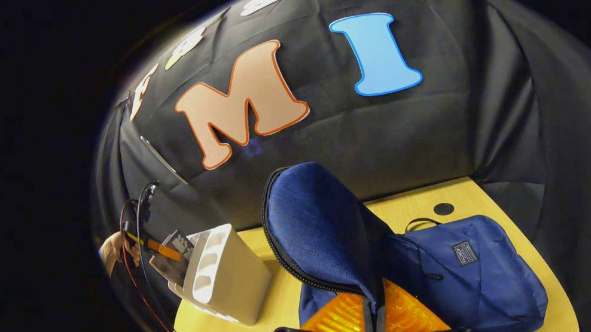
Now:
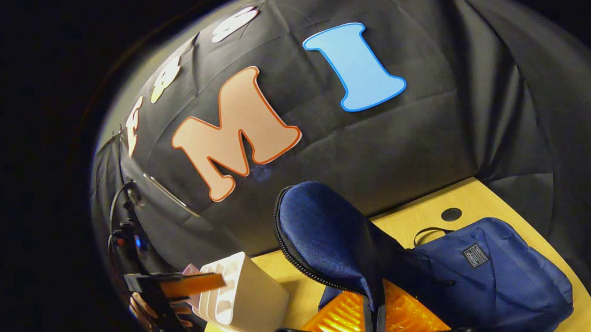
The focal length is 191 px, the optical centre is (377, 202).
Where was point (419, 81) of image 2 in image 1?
[434, 77]
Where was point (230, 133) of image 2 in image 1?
[237, 102]
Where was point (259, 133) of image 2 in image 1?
[267, 105]
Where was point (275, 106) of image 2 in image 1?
[288, 80]
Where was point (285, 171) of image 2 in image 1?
[285, 146]
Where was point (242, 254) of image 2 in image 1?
[228, 226]
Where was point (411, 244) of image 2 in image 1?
[402, 231]
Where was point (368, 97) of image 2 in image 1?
[382, 84]
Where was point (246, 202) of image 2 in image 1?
[239, 173]
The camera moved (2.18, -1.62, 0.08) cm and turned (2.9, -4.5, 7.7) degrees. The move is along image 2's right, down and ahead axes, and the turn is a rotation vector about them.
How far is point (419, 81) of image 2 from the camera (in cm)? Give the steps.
Match in image 1: (434, 77)
Lens distortion: too large to triangulate
Estimated depth: about 34.0 cm
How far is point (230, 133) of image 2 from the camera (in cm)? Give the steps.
Match in image 1: (237, 102)
Lens distortion: too large to triangulate
Estimated depth: about 33.7 cm
